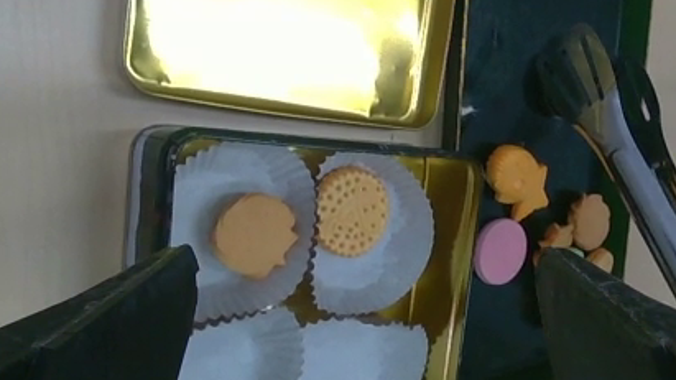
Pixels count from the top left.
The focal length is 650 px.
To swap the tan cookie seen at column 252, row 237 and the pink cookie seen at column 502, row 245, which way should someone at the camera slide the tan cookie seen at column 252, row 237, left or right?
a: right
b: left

a

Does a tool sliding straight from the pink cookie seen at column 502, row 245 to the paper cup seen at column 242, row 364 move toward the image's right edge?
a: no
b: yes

a

